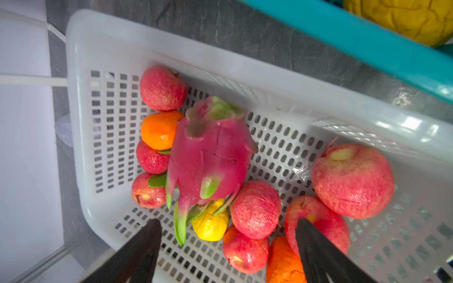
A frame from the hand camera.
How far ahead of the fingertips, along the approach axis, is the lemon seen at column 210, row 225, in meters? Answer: Around 0.076 m forward.
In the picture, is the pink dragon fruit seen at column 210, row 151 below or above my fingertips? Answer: In the picture, the pink dragon fruit seen at column 210, row 151 is above the fingertips.
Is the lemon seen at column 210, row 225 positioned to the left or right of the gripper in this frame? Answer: That's left.
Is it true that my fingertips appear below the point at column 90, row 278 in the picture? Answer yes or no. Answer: No.
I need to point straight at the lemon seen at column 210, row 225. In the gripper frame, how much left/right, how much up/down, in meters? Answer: Shift 0.022 m left and 0.104 m down.
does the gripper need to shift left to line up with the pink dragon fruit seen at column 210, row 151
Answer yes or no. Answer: Yes.
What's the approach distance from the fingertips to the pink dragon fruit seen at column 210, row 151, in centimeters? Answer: About 6.0 cm, forward only.
